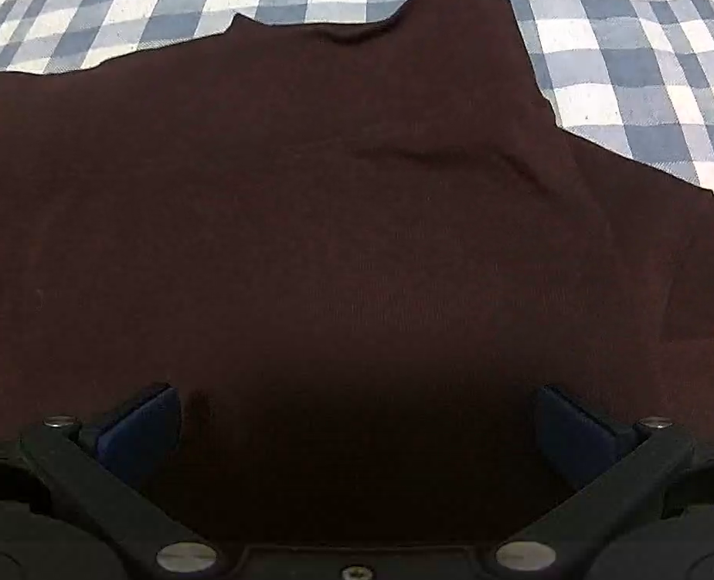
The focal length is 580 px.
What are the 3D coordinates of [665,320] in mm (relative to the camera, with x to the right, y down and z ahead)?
(107, 12, 181)

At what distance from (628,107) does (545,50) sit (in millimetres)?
53

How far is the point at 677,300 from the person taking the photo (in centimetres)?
18.3

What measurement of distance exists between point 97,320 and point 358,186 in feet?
0.333

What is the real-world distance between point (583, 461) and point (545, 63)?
221 millimetres

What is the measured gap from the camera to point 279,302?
0.167 meters

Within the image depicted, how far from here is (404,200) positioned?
7.92 inches

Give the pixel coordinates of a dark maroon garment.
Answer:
[273,214]

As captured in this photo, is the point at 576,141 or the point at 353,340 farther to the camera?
the point at 576,141

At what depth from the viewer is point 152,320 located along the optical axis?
0.166 meters

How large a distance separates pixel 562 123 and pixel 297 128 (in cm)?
12.1

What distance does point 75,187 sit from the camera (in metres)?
0.218

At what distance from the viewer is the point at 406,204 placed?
20.0 centimetres

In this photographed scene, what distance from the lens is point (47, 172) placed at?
0.222m

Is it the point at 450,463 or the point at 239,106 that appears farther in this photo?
the point at 239,106

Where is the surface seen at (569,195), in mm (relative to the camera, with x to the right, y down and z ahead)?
(76, -33, 195)

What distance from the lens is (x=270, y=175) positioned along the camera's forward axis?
212 mm

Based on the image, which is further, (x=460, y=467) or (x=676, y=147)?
(x=676, y=147)
